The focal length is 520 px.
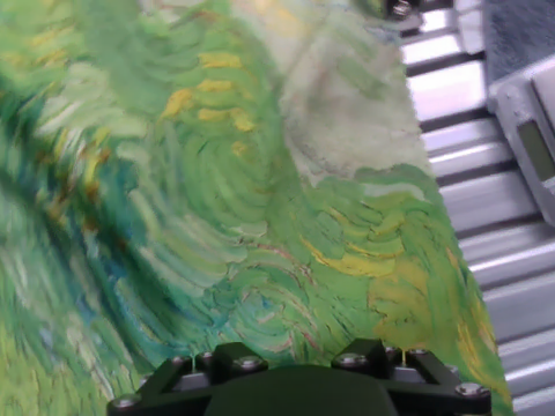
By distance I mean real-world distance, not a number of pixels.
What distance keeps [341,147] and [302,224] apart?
58 mm

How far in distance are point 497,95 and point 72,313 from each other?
0.31 meters

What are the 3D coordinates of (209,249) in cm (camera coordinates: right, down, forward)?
(-4.4, 2.7, 34.5)

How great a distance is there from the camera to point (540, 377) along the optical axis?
1.150 ft

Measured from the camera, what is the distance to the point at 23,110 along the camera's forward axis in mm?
340

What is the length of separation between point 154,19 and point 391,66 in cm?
15.6

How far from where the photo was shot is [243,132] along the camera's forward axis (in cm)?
34.3

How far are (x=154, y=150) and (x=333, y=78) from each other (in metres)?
0.13

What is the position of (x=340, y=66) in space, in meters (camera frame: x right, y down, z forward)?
(0.041, -0.092, 0.336)

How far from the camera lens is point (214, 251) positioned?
0.34m

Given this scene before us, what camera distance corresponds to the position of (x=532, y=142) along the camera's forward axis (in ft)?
1.09

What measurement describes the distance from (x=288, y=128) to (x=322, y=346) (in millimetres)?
142

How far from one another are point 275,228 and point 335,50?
12.2 centimetres

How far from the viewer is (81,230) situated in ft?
1.06

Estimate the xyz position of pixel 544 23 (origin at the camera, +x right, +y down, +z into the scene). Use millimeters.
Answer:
(175, -121, 335)

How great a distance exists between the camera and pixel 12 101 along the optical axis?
0.34m

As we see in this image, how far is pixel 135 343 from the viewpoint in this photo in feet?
1.09

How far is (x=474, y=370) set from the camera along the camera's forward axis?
0.35 meters
